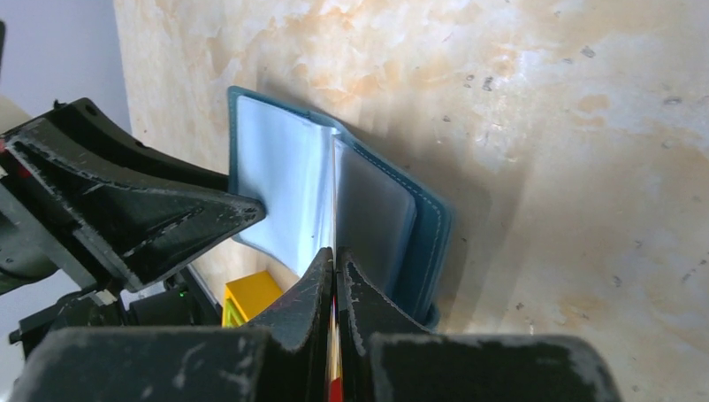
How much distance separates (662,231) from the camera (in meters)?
0.094

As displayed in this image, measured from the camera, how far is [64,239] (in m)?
0.190

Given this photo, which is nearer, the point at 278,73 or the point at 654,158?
the point at 654,158

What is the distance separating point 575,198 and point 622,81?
3.2cm

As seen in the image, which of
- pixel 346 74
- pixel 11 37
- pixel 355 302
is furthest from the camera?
pixel 11 37

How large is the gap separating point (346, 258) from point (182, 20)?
28.0 cm

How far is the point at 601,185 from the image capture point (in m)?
0.102

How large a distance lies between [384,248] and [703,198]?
3.99 inches

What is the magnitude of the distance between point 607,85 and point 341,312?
0.087m

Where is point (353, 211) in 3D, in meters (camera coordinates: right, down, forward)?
(-0.001, 0.004, 0.169)

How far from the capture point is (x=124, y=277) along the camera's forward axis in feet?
0.680

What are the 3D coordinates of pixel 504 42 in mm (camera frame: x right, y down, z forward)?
(44, -47, 114)

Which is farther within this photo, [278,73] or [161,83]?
[161,83]

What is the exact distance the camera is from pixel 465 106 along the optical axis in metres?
0.128

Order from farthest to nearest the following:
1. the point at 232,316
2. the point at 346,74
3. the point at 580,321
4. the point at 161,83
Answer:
1. the point at 161,83
2. the point at 232,316
3. the point at 346,74
4. the point at 580,321

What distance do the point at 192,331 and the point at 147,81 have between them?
1.548ft

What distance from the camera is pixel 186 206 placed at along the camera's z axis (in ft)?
0.691

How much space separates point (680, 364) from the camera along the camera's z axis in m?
0.097

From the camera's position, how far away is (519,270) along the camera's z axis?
12.5 centimetres

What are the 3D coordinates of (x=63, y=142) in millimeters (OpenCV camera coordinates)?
(-143, -29, 182)

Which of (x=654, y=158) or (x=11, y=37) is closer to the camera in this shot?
(x=654, y=158)

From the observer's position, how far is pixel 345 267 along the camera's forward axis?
0.118 meters

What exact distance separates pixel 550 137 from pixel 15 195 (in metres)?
0.226
